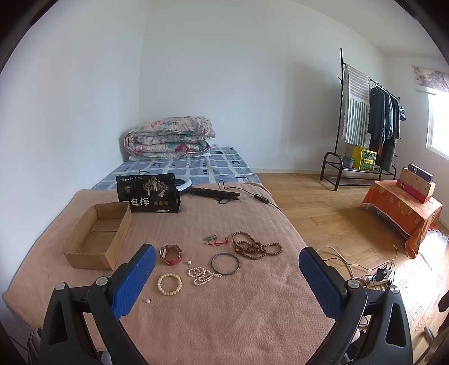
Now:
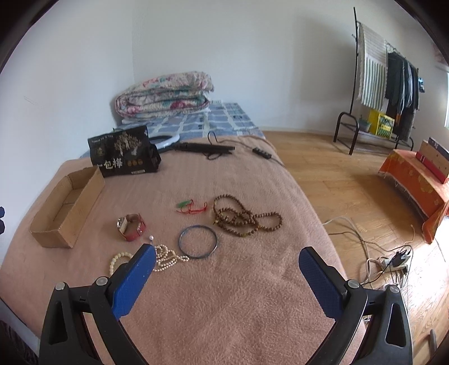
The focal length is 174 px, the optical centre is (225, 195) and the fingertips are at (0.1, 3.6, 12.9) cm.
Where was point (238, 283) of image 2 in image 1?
[257, 287]
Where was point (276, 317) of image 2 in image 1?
[285, 307]
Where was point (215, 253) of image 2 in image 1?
[239, 271]
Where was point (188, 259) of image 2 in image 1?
[221, 275]
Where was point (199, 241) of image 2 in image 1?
[226, 263]
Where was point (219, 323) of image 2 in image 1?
[249, 313]
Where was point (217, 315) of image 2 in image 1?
[247, 308]
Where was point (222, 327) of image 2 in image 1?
[251, 316]
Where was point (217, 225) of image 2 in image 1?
[237, 252]
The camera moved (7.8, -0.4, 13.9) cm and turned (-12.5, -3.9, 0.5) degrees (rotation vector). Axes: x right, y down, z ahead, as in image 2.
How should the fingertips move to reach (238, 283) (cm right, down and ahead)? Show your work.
Same point in image 1: (257, 287)
Lens distortion: too large to triangulate
Depth by eye ≈ 23.3 cm
Right of the camera ≈ 1.9 cm
Down from the camera ≈ 13.1 cm
Offset = (right, down, depth) - fingertips = (1.9, 13.1, 23.3) - (0.1, 3.6, 12.9) = (1.8, 9.5, 10.4) cm
Between the fingers? no
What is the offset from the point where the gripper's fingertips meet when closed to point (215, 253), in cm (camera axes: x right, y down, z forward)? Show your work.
Same point in image 1: (239, 271)
Lens distortion: too large to triangulate
Depth by eye ≈ 27.7 cm
Right of the camera ≈ -1.7 cm
Down from the camera ≈ 9.8 cm
Offset = (right, down, depth) - fingertips = (-1.7, 9.8, 27.7) - (0.1, 3.6, 12.9) = (-1.8, 6.2, 14.8) cm
Between the fingers? no
